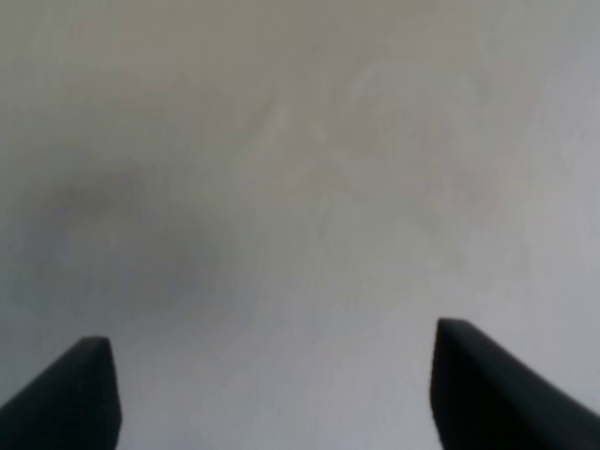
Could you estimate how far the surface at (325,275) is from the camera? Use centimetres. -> I'd estimate 34.9 centimetres.
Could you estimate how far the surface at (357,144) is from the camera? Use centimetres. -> I'd estimate 37.2 centimetres.
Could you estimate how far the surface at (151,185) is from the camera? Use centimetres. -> I'd estimate 35.7 centimetres.
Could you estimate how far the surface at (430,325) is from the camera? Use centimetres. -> I'd estimate 34.5 centimetres.
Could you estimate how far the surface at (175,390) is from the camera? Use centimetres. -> I'd estimate 32.8 centimetres.
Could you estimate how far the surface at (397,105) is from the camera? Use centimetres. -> I'd estimate 38.1 centimetres.
